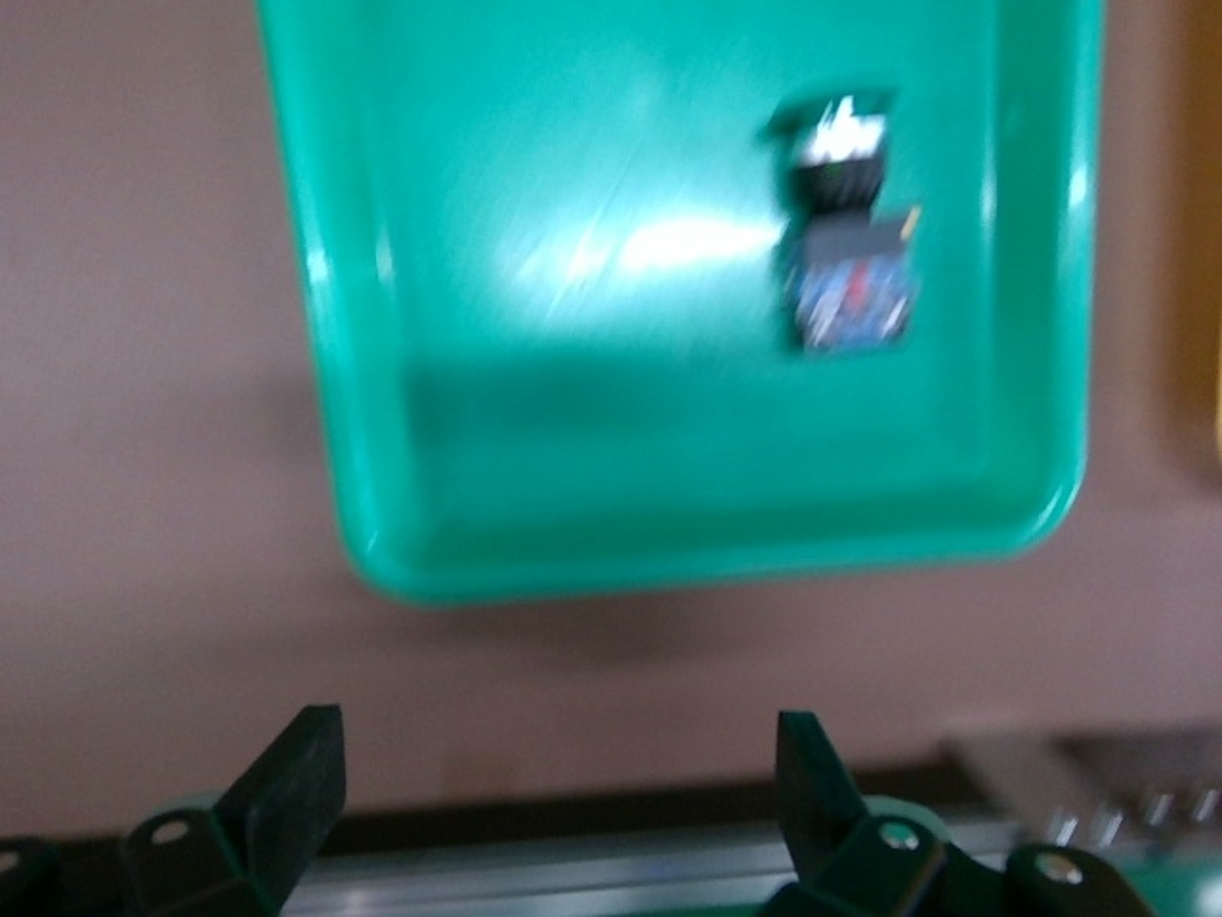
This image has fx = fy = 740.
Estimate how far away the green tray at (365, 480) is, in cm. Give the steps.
True span ≈ 25.3 cm
Opposite edges: (306, 302), (1091, 302)
Span in the image = 1091 - 306 = 785 px
Depth = focal length · true span / span in the image = 740 · 25.3 / 785 = 23.8 cm
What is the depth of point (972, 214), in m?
0.252
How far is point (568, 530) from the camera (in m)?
0.269
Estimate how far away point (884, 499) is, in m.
0.269
